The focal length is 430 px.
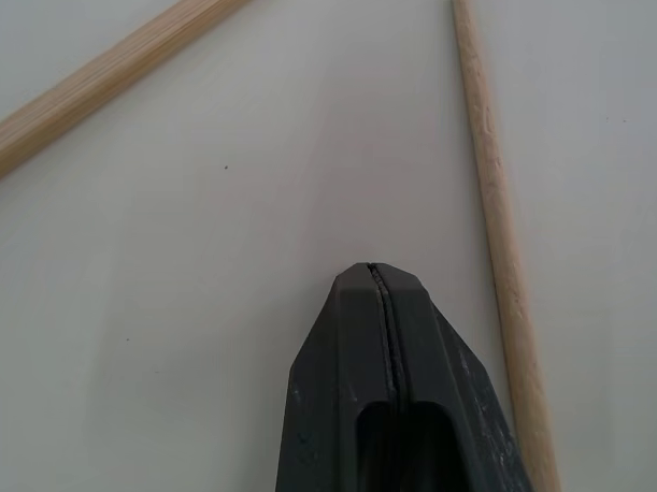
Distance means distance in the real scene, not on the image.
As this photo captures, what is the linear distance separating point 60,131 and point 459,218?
9.7 centimetres

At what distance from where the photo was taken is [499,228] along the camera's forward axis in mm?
105

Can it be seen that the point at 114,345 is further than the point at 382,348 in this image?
Yes

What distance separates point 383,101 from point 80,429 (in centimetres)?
10.4

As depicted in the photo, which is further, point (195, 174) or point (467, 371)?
point (195, 174)

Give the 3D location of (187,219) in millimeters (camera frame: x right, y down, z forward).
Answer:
(-33, -6, 99)

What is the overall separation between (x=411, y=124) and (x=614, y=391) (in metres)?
0.08

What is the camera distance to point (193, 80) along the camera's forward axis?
10.5 centimetres

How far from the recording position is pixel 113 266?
0.09 metres

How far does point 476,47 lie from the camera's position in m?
0.12

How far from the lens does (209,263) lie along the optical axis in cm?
9.8

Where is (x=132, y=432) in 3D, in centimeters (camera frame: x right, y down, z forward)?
(-4.1, 4.0, 8.9)

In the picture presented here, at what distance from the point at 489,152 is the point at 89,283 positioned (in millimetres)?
101

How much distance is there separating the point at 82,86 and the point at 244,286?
60 mm

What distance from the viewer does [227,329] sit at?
0.315 ft

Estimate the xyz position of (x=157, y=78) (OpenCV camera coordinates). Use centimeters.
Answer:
(-4.2, -4.1, 10.4)

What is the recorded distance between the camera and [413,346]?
65 millimetres

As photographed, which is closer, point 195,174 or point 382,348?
point 382,348

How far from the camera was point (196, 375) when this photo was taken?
9.3cm

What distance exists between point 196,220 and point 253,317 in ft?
0.09

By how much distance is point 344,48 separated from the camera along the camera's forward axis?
0.371 ft
